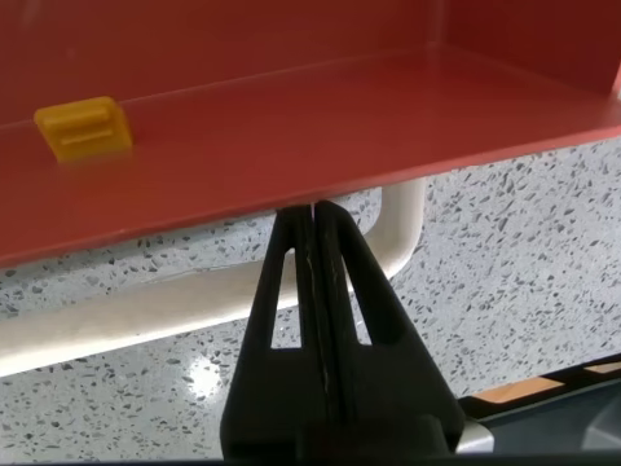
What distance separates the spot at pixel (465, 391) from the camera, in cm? 22.8 cm
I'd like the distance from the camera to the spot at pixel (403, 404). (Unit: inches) 2.7 in
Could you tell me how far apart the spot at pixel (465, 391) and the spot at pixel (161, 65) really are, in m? 0.214 m
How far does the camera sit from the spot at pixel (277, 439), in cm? 6.3 cm
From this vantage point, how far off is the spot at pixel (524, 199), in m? 0.168 m
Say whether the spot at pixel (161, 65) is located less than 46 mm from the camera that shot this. no
